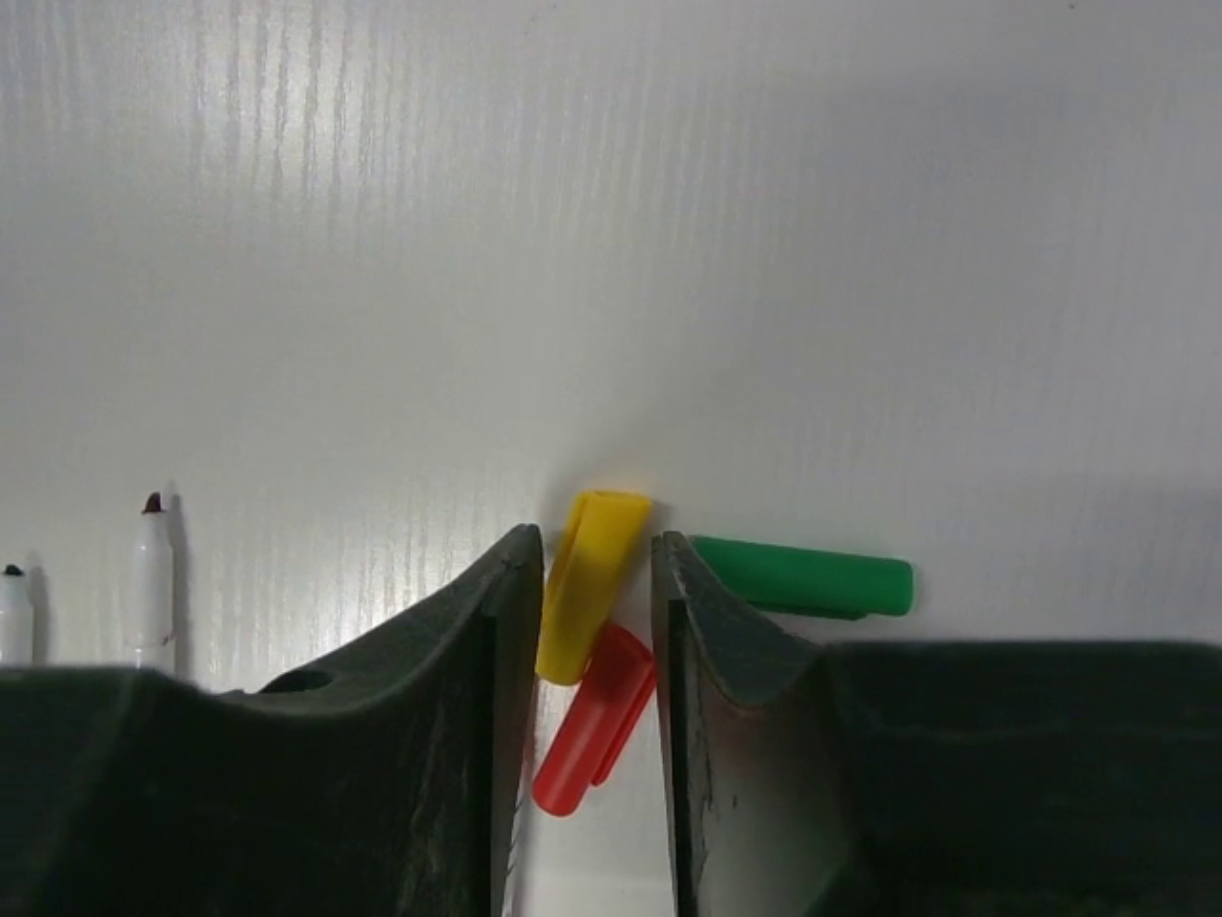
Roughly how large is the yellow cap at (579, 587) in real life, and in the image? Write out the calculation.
Physical span ≈ 4.0 cm
Endpoints: (544, 677), (617, 492)
Apparent span = √((617 − 544)² + (677 − 492)²) = 199 px
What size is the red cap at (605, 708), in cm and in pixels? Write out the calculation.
Physical span ≈ 4.1 cm
Endpoints: (558, 815), (636, 640)
Apparent span = √((636 − 558)² + (815 − 640)²) = 192 px
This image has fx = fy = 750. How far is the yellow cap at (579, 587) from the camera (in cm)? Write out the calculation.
Distance from the camera = focal length × physical span ÷ apparent span = 750 × 4.0 ÷ 199 = 15.1 cm
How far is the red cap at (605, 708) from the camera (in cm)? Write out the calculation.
Distance from the camera = focal length × physical span ÷ apparent span = 750 × 4.1 ÷ 192 = 16.0 cm
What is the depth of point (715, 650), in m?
0.084
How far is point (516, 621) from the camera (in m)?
0.116
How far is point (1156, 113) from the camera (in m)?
0.131
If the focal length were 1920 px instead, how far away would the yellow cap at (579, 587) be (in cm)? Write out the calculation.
Distance from the camera = focal length × physical span ÷ apparent span = 1920 × 4.0 ÷ 199 = 38.6 cm
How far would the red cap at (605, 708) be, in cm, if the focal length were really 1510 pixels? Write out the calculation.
Distance from the camera = focal length × physical span ÷ apparent span = 1510 × 4.1 ÷ 192 = 32.2 cm
